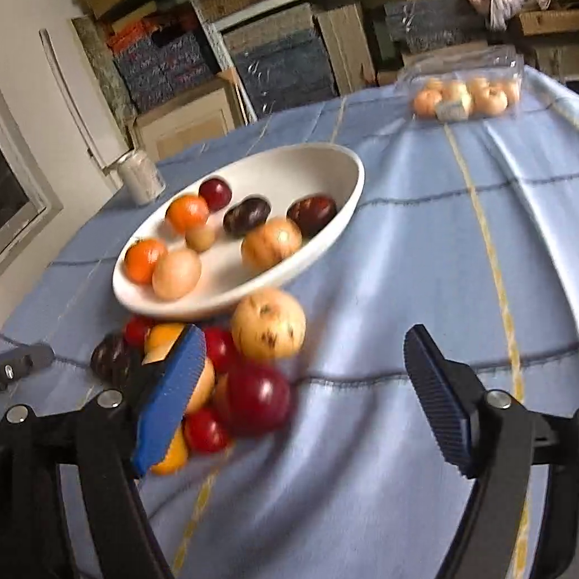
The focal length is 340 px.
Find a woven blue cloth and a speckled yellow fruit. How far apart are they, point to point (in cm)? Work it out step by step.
Woven blue cloth: at (561, 267), depth ≈ 17.3 cm
Speckled yellow fruit: at (268, 326), depth ≈ 18.5 cm
Offset across the image ≈ 18.5 cm
Depth offset = 18.5 − 17.3 = 1.2 cm
Straight-line distance = √(offset across the image² + depth offset²) = √(18.5² + 1.2²) = 18.5 cm
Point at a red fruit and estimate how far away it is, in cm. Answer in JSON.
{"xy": [260, 399], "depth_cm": 15.2}
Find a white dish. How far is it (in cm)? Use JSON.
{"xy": [343, 211], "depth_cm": 23.8}
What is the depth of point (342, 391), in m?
0.172
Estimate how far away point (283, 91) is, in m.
1.372
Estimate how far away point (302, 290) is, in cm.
24.8
